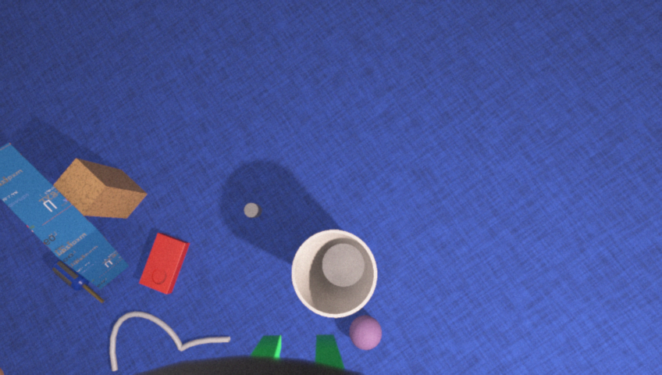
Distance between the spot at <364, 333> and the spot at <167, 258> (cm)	28.1
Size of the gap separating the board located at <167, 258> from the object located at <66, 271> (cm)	5.5
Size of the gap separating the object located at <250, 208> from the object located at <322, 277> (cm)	9.8
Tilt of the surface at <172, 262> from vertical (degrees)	89
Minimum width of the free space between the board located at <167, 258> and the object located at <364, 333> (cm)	24.4
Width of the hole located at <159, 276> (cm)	2.2
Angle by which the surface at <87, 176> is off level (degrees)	1
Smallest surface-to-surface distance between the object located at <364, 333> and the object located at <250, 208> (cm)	18.4
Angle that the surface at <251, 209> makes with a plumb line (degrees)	90
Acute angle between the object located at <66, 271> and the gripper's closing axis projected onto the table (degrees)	36
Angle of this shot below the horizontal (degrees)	80
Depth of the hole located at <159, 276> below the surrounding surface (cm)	0.3
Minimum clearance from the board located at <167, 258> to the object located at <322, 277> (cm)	18.2
